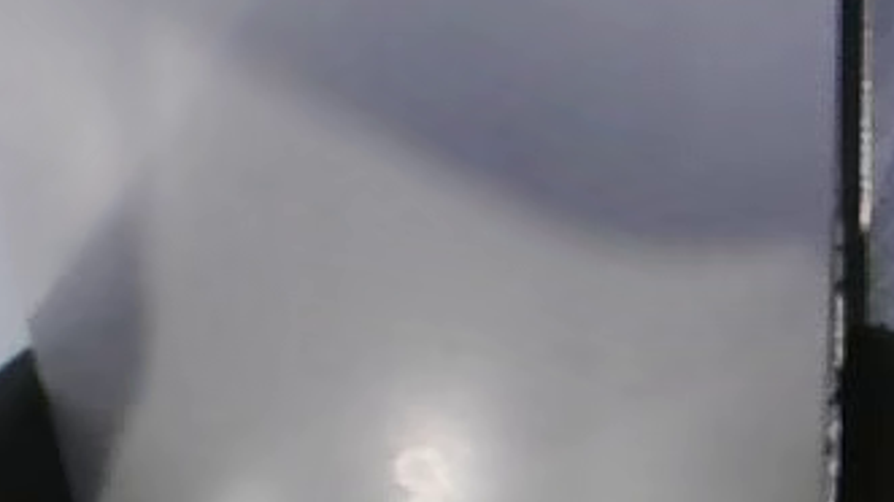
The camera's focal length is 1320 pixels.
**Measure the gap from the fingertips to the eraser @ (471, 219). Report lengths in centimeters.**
around 3.5 centimeters

